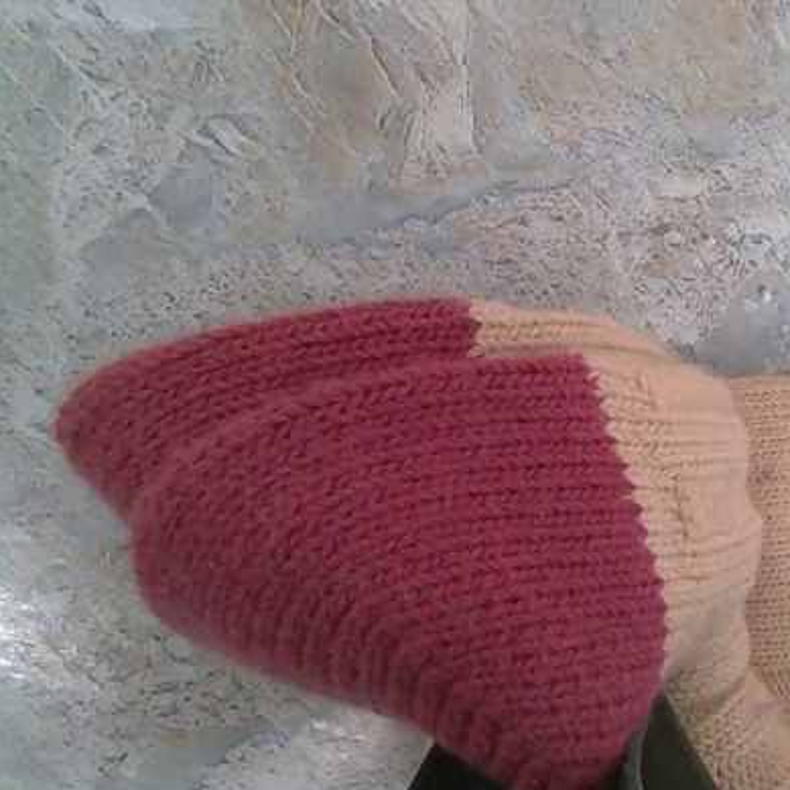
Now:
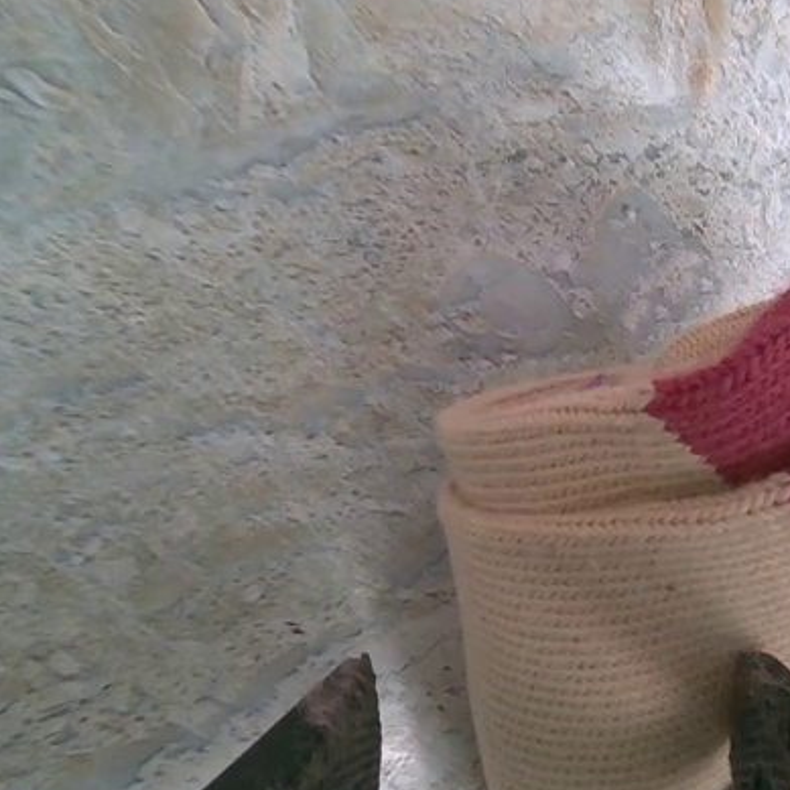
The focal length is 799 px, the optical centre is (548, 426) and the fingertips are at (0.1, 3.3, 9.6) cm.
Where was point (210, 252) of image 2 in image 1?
[358, 296]
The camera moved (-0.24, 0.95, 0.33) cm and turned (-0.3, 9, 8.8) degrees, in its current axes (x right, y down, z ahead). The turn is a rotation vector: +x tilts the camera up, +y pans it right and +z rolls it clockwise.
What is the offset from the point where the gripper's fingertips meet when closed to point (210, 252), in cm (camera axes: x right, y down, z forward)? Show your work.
Same point in image 1: (358, 296)
Lens distortion: small
Corrected for the turn = (358, 296) rotated by (0.3, -9, -8.8) degrees = (200, 327)
Parallax in y = 327 - 252 = 75 px
Pixels from centre = 327 - 426 = -99 px
Depth = (focal length * move down - pixels from centre * move ahead) / parallax = (799 * 0.95 - (-99) * 0.33) / 75 = (759.05 - (-32.67)) / 75 = 791.72 / 75 = 10.6 cm
Right of the camera = (x - centre x) * depth / focal length = (210 - 548) * 10.6 / 799 = -4.5 cm
Down from the camera = (y - centre y) * depth / focal length = (252 - 426) * 10.6 / 799 = -2.3 cm
Offset = (right, down, depth) - fingertips = (-4.5, -2.3, 10.6) - (0.1, 3.3, 9.6) = (-4.6, -5.6, 1.0) cm
Would the fingertips close on that exact spot? no
